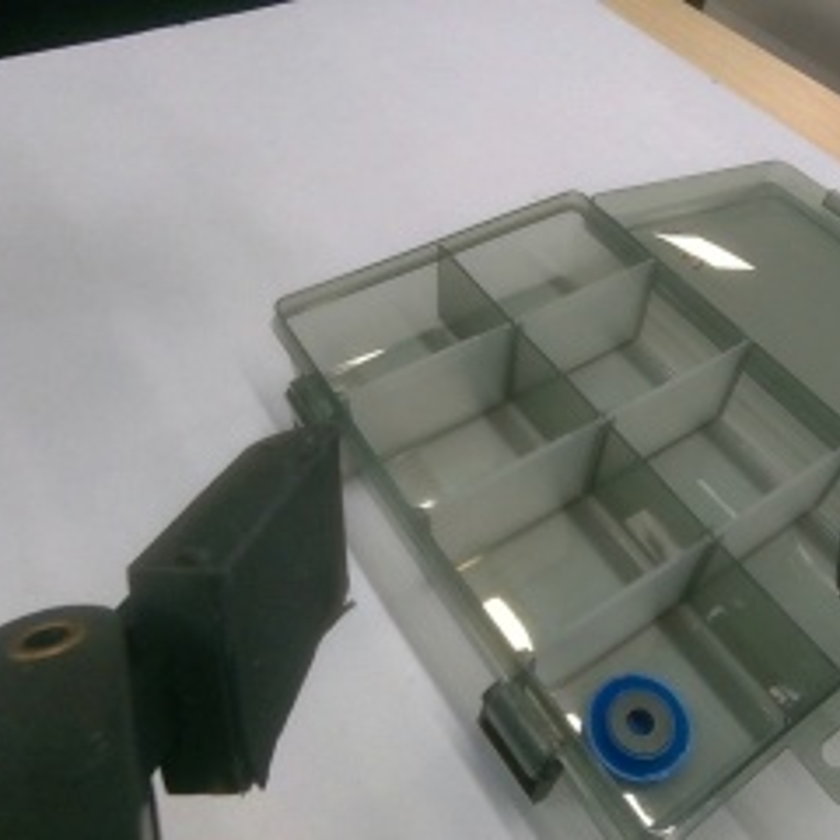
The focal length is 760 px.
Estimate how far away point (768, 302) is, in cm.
32.6
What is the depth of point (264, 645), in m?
0.072
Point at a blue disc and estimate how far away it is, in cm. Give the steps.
Pixel: (635, 715)
Edge pixels: (637, 673), (637, 782)
Apparent size = 782 - 673 = 109 px
Actual size ≈ 2.8 cm
Distance from the camera = focal length × actual size / apparent size = 760 × 2.8 / 109 = 19.5 cm
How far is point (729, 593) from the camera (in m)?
0.214
